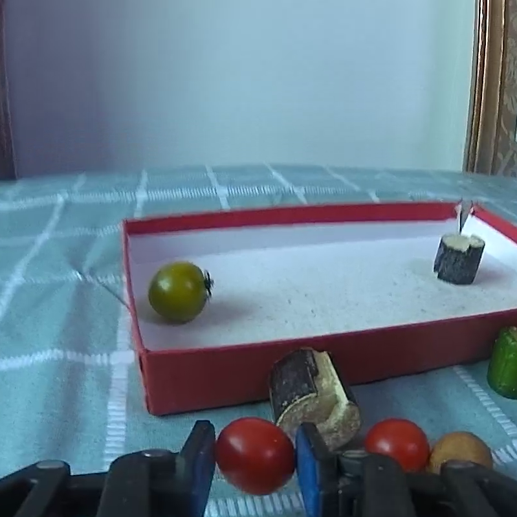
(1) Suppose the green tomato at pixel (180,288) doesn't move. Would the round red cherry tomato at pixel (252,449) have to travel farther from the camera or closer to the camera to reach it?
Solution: farther
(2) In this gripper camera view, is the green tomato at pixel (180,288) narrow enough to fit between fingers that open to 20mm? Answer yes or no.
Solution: no
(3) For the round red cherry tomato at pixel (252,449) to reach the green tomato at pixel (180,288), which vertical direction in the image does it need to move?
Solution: up
